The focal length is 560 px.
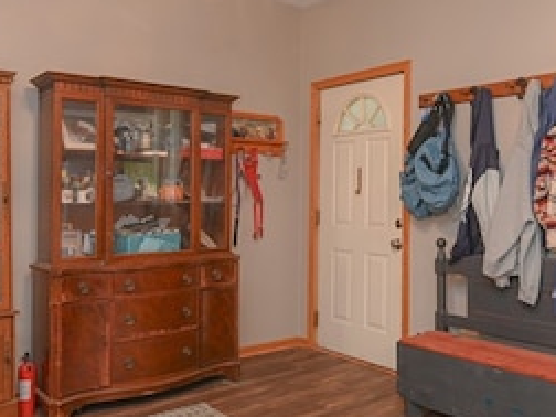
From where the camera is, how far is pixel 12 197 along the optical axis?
3.55m

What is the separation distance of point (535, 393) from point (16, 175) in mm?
3239

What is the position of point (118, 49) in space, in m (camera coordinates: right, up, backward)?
(-1.10, 1.13, -4.01)

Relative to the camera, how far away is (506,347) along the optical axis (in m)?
3.11

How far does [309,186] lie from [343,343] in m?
1.35

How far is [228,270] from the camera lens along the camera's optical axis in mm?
3996

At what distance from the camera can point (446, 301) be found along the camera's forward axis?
364 centimetres

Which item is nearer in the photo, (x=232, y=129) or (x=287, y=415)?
(x=287, y=415)

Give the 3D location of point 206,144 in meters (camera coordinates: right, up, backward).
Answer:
(-0.49, 0.47, -4.04)

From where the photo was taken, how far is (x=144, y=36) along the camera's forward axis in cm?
411

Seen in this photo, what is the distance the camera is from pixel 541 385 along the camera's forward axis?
262 cm

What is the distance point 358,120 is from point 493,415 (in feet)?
8.01

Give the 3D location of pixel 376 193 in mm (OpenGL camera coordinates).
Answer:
(788, 127, -4274)

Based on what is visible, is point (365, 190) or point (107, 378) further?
point (365, 190)

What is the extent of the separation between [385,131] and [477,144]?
92 centimetres

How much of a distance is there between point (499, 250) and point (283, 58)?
8.58ft

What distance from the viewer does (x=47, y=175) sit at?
352cm

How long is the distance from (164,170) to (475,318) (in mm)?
2277

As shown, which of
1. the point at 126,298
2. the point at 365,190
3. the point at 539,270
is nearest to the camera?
the point at 539,270

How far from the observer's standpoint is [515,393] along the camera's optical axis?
273 centimetres

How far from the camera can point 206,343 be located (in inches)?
153

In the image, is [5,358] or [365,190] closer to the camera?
[5,358]

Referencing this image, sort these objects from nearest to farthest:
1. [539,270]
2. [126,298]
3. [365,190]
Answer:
[539,270] → [126,298] → [365,190]
